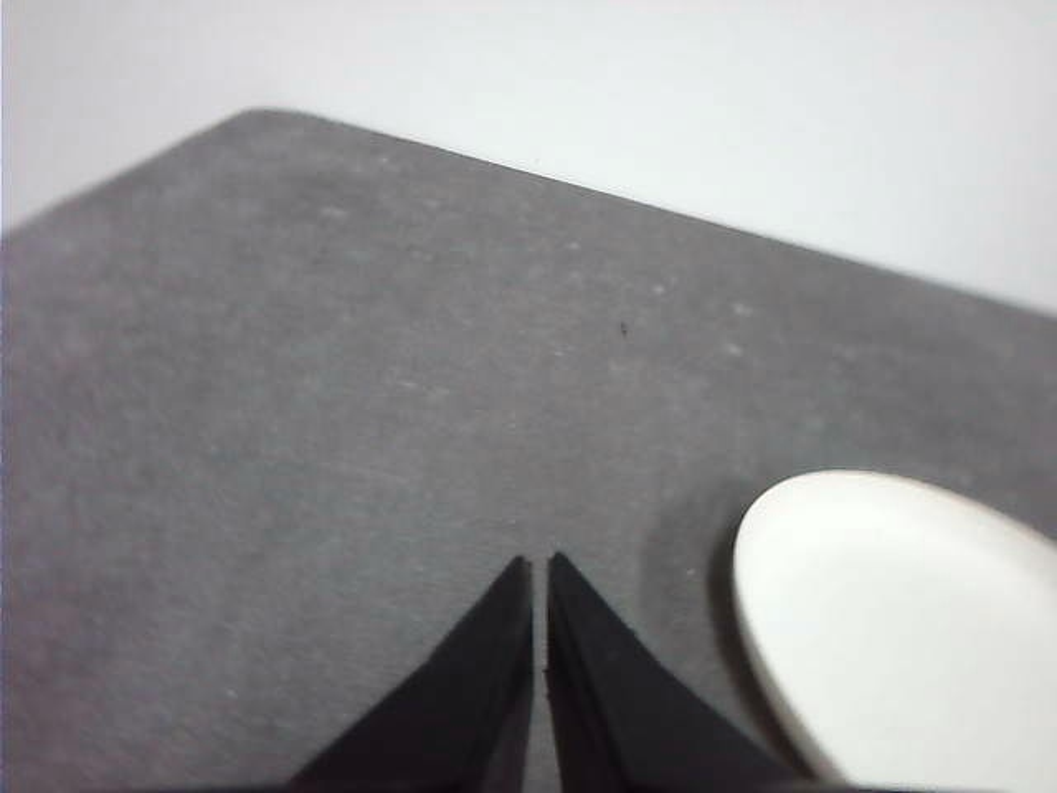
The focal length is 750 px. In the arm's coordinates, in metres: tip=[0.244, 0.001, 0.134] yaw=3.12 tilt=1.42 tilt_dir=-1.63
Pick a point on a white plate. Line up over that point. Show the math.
White plate: pixel (910, 618)
Where the gripper would land: below the image
Gap right in the image ≈ 0.187 m
Gap up in the image ≈ 0.137 m
Image right, in the arm's axes = (cos(yaw), sin(yaw)) = (cos(3.12), sin(3.12)) = (-1.000, 0.022)
Image up, in the arm's axes = (-sin(yaw), cos(yaw)) = (-0.022, -1.000)
Move = gap right · image right + gap up · image up = 0.187 · (-1.000, 0.022) + 0.137 · (-0.022, -1.000) = (-0.190, -0.133) m
Goal = tip + move = (0.244, 0.001) + (-0.190, -0.133) = (0.054, -0.132) m
Length of the move = √((-0.190)² + (-0.133)²) = 0.232 m
Lined up already (within 0.02 m)? 0.232 ≥ 0.02, so no
